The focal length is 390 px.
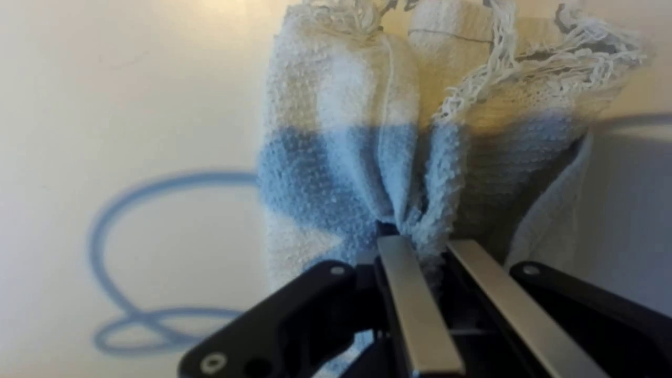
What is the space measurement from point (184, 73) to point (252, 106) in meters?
0.033

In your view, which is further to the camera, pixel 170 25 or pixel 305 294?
pixel 170 25

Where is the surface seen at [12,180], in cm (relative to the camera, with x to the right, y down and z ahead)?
(-16.1, -0.5, 19.1)

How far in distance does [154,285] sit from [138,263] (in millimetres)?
15

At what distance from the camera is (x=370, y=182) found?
143mm

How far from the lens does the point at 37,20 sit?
0.548ft

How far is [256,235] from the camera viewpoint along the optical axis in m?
0.201

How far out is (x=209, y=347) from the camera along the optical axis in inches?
3.28

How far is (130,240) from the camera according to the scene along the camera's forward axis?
20.2 centimetres

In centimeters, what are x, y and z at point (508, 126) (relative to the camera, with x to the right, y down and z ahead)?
(5.8, -2.2, 13.2)

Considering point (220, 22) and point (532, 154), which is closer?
point (532, 154)

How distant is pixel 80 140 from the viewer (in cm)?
18.5

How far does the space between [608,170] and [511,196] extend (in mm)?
90

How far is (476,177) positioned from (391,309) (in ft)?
0.211

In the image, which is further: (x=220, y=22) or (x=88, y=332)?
(x=88, y=332)

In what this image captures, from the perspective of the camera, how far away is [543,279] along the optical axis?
11.7 cm

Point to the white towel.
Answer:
(336, 110)

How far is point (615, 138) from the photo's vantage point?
18.7cm
